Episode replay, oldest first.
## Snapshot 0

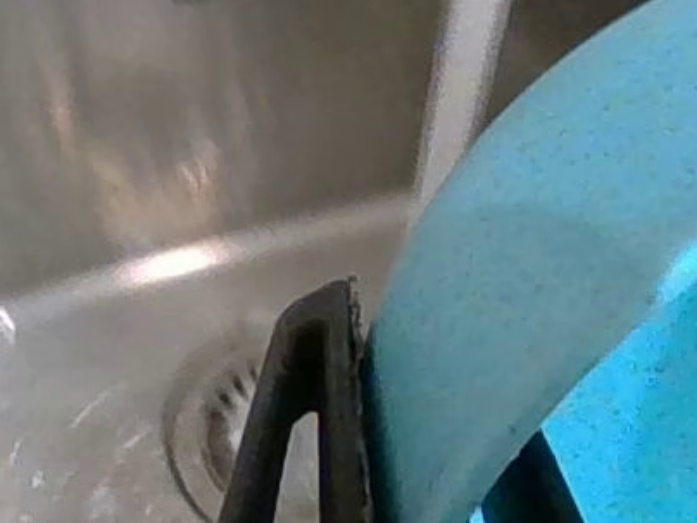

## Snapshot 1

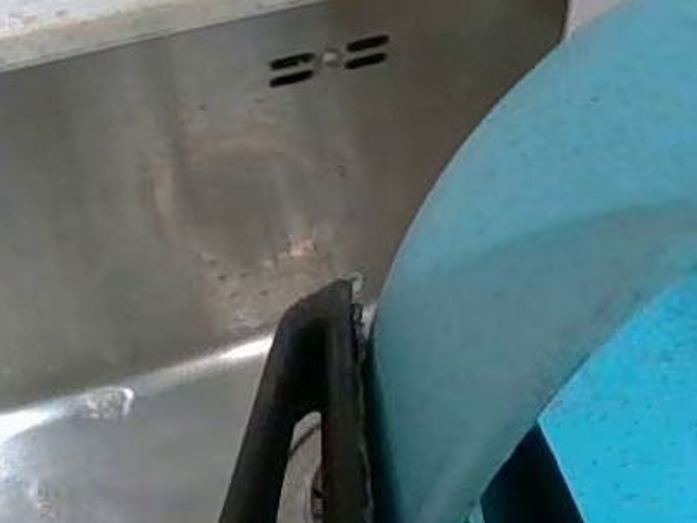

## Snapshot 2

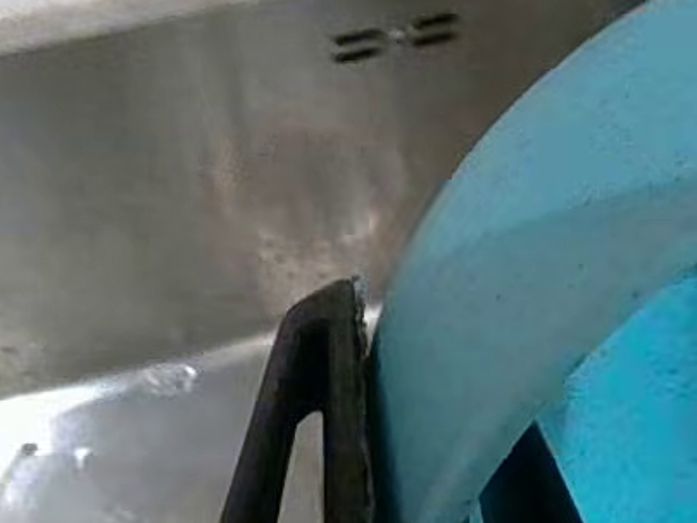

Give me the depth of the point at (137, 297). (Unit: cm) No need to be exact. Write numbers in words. forty-nine centimetres
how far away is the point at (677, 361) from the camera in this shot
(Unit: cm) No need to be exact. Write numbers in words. seventeen centimetres
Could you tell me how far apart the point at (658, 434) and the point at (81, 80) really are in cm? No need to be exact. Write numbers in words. thirty centimetres
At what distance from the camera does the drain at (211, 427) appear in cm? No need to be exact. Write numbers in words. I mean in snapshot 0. fifty centimetres
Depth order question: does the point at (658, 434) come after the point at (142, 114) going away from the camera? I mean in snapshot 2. no
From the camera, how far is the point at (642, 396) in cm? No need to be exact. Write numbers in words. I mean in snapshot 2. seventeen centimetres
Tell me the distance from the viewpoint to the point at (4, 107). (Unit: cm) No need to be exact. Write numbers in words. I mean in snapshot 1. forty-one centimetres
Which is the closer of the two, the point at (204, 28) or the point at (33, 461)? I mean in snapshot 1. the point at (204, 28)
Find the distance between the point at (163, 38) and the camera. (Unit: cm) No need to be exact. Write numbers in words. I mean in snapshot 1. forty-two centimetres
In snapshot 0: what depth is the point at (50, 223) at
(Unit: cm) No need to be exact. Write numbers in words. forty-nine centimetres
